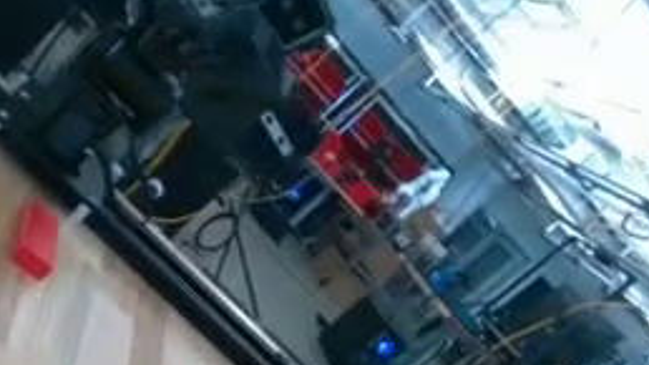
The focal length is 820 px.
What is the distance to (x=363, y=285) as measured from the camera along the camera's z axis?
15.298 feet

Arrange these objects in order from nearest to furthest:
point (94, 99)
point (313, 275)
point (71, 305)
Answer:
point (71, 305) → point (94, 99) → point (313, 275)

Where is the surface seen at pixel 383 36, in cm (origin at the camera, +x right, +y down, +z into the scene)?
(28.8, -76.6, 466.8)

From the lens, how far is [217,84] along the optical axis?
1.818 ft

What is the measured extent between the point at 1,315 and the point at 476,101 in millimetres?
4378

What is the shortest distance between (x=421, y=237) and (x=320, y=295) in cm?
64.0

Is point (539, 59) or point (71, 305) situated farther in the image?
point (539, 59)

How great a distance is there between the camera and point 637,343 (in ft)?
15.283

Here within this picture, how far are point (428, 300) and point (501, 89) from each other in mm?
1196

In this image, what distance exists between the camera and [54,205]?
68.8cm

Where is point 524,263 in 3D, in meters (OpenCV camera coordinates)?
(1.070, 0.459, 4.740)

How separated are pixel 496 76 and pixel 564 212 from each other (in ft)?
2.707

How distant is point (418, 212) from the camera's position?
15.397 feet

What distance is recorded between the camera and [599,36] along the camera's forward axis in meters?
4.688

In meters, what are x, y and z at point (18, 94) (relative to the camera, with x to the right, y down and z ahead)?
(-0.272, -0.080, 0.710)

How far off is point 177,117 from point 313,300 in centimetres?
383.9

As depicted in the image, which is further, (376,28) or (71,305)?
(376,28)

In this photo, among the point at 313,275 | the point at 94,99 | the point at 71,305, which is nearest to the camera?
the point at 71,305

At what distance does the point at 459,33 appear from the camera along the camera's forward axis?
467.9 cm

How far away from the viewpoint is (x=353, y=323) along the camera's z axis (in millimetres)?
4569

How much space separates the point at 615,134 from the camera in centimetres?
475.8

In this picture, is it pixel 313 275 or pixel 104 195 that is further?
pixel 313 275

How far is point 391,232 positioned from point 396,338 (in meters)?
0.588
